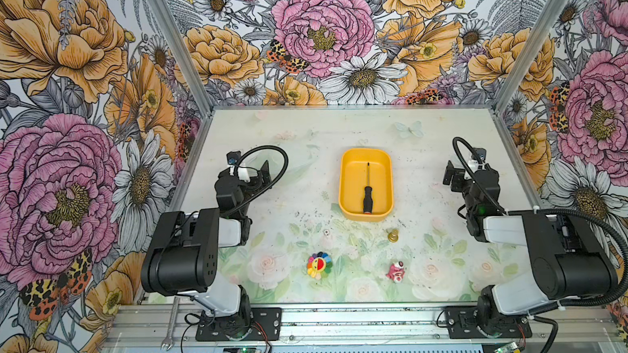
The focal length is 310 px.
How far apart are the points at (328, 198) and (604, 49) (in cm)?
85.3
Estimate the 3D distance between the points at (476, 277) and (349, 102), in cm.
75.9
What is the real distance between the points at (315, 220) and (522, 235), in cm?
55.8
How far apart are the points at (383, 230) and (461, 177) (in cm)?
27.3
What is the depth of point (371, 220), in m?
0.93
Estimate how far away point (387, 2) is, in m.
0.95
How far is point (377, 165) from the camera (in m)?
1.05
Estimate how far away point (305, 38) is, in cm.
104.2
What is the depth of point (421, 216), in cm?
94.4
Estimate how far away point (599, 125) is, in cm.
80.0
